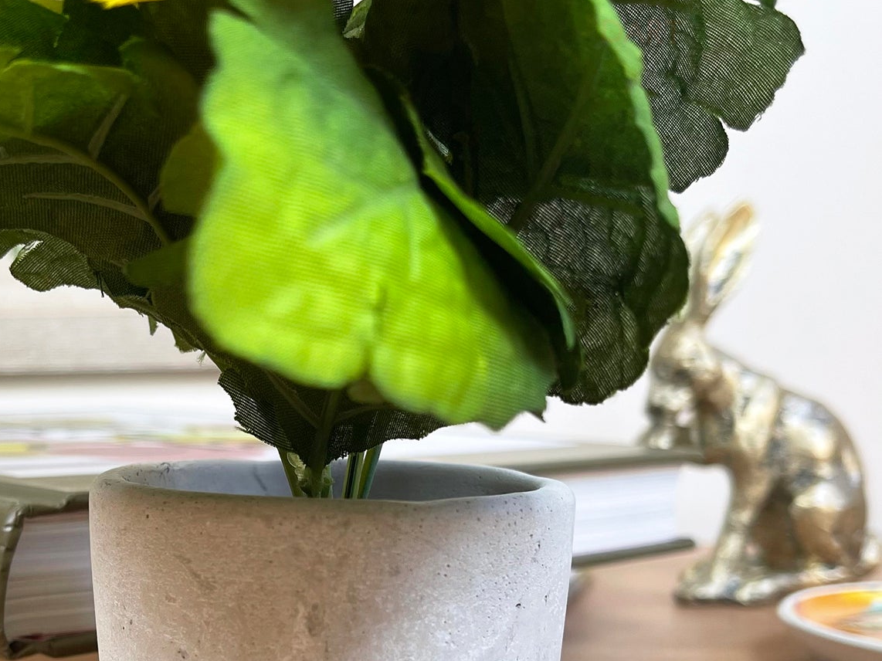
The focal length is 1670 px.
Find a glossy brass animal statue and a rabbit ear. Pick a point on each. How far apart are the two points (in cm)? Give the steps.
Glossy brass animal statue: at (754, 446), depth ≈ 62.7 cm
Rabbit ear: at (724, 260), depth ≈ 62.5 cm
Gap across the image ≈ 7.1 cm
Depth gap = 62.7 - 62.5 = 0.2 cm
Straight-line distance = sqrt(gap across the image^2 + depth gap^2) = sqrt(7.1^2 + 0.2^2) = 7.1 cm
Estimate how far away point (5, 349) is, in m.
0.83
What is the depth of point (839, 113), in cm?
81.9
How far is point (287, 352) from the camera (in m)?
0.21
